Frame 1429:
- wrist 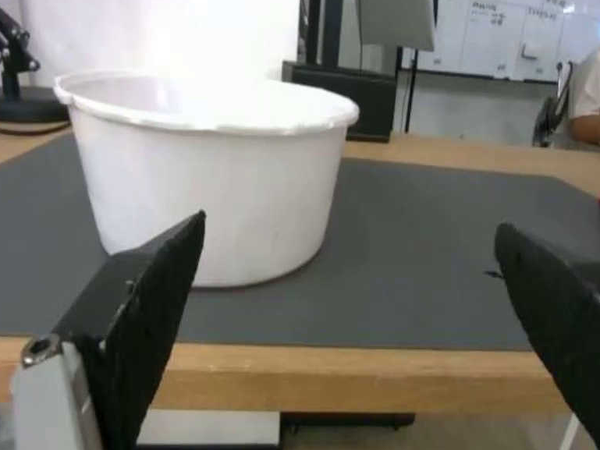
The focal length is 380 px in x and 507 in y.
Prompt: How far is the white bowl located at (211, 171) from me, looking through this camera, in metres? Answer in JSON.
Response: {"answer_m": 0.235}

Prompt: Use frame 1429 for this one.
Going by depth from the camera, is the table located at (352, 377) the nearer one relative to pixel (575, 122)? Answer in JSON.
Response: {"answer": true}

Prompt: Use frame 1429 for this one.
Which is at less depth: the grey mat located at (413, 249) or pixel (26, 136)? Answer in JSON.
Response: {"answer": "grey mat located at (413, 249)"}

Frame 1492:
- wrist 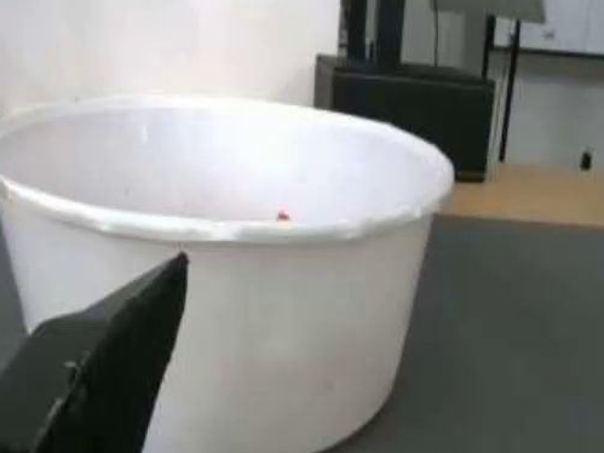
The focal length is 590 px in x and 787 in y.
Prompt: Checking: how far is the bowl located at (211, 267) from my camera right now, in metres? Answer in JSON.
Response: {"answer_m": 0.220}

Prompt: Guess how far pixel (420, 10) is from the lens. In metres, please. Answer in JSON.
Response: {"answer_m": 2.966}

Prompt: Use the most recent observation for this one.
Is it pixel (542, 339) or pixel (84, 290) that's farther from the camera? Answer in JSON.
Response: {"answer": "pixel (542, 339)"}

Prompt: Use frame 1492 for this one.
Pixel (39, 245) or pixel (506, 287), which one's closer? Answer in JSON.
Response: {"answer": "pixel (39, 245)"}

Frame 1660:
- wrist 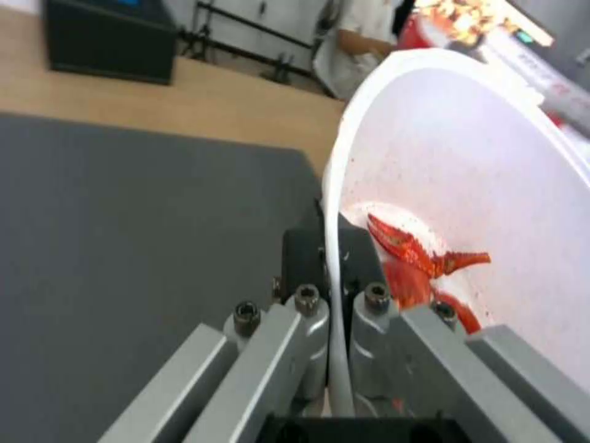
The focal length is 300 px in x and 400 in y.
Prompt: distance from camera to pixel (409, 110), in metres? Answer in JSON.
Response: {"answer_m": 0.189}

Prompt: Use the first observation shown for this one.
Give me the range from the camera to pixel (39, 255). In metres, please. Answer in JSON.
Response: {"answer_m": 0.296}

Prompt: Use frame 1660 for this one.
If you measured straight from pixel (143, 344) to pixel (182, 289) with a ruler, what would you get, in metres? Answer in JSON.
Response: {"answer_m": 0.067}

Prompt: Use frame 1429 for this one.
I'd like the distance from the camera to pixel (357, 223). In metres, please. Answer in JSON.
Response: {"answer_m": 0.396}

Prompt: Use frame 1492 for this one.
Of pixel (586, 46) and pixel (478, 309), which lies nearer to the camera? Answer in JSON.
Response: {"answer": "pixel (478, 309)"}

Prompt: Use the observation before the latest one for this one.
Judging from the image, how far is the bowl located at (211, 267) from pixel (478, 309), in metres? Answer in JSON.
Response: {"answer_m": 0.254}

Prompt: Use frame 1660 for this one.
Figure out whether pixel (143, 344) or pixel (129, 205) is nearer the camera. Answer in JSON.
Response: {"answer": "pixel (143, 344)"}

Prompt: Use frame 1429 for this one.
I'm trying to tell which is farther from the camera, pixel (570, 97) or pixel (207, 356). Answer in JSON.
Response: {"answer": "pixel (570, 97)"}

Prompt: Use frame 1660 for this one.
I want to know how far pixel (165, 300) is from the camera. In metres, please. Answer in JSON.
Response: {"answer_m": 0.344}

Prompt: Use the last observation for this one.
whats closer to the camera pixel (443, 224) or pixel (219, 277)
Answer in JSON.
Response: {"answer": "pixel (443, 224)"}

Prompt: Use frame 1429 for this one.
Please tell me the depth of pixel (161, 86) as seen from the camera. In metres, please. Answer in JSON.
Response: {"answer_m": 0.400}

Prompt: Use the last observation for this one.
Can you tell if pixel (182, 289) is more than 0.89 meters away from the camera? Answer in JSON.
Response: {"answer": false}

